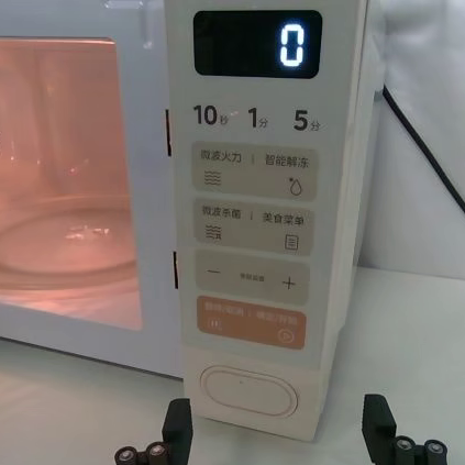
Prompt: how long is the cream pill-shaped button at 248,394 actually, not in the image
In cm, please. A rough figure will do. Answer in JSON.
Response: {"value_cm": 6}

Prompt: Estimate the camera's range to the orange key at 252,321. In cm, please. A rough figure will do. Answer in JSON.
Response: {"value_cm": 23}

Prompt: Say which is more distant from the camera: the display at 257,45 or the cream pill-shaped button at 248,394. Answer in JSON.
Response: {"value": "cream pill-shaped button"}

